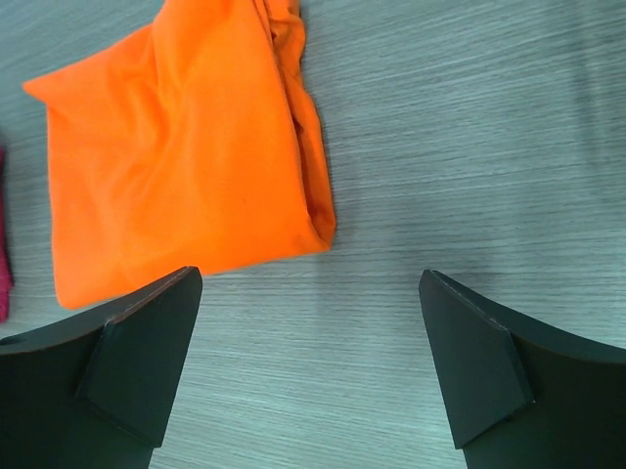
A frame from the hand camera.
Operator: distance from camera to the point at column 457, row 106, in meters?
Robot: 0.211 meters
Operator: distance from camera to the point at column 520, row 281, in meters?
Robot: 0.191 meters
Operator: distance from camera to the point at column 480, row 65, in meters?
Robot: 0.207 meters
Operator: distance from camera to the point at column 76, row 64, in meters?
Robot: 0.299 meters
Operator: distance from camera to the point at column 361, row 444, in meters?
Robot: 0.220 meters
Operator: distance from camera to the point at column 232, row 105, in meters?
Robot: 0.236 meters
